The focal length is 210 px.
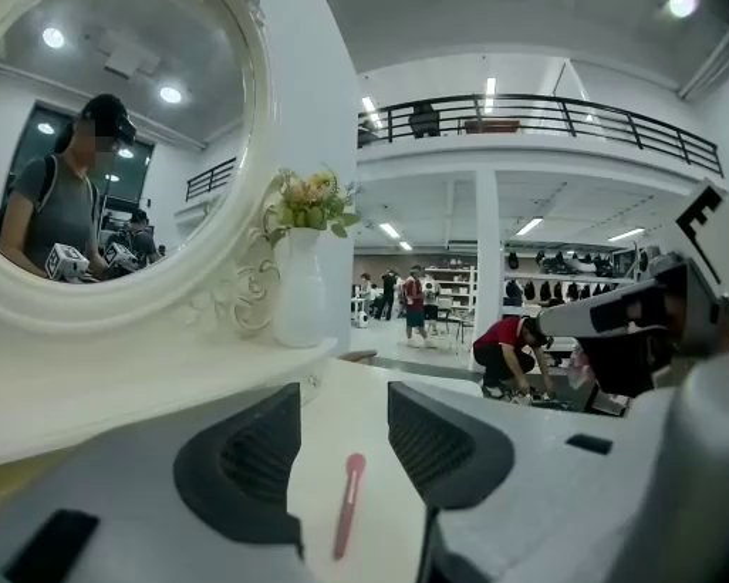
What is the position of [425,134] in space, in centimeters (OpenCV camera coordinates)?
(91.7, -221.4, 258.4)

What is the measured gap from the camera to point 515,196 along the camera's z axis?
271.8 cm

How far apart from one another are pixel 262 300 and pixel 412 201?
3610 mm

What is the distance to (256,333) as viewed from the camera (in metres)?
0.356

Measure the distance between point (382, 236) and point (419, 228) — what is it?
810mm

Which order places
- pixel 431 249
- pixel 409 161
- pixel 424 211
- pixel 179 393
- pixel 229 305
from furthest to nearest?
pixel 431 249, pixel 424 211, pixel 409 161, pixel 229 305, pixel 179 393

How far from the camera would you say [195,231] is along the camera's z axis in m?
0.254

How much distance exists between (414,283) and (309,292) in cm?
356.4

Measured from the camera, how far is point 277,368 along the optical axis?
9.86 inches

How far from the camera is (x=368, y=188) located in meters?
3.058

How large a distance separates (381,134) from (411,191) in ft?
3.295

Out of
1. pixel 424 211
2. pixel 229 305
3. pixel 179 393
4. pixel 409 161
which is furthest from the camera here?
pixel 424 211

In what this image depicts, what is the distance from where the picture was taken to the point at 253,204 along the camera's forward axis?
318 mm

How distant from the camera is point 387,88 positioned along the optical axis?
2932 millimetres

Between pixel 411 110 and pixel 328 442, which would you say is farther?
pixel 411 110

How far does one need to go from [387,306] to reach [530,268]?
9.298ft

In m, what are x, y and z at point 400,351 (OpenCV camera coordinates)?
(0.580, 0.977, 3.415)

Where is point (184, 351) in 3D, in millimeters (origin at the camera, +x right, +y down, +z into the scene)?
(-243, 87, 230)

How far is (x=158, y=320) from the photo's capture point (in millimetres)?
196

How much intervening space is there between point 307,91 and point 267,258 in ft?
1.569

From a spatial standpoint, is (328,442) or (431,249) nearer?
(328,442)

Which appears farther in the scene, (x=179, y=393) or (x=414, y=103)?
(x=414, y=103)

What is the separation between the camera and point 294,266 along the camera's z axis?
34.0cm
